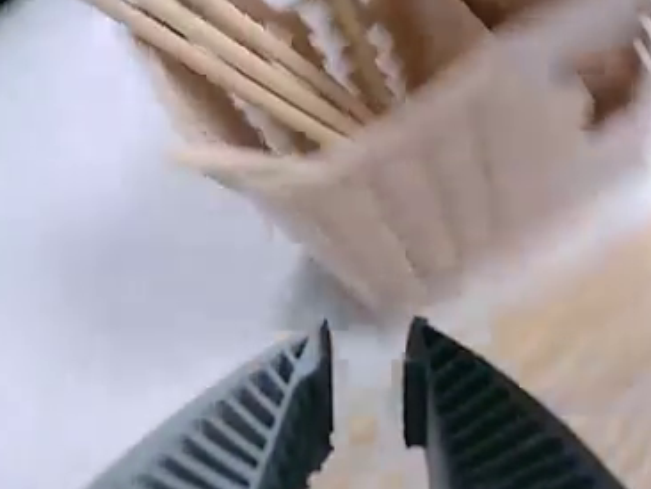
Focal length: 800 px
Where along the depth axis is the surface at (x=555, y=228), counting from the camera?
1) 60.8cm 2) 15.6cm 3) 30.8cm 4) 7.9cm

3)

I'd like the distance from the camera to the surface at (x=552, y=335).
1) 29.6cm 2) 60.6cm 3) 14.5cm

1)

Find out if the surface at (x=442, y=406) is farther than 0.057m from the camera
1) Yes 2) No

1)

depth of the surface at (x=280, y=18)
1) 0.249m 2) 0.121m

1)

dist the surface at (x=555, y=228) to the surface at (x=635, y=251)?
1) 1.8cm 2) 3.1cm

2)

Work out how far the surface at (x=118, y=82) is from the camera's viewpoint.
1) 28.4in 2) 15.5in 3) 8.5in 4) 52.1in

2)

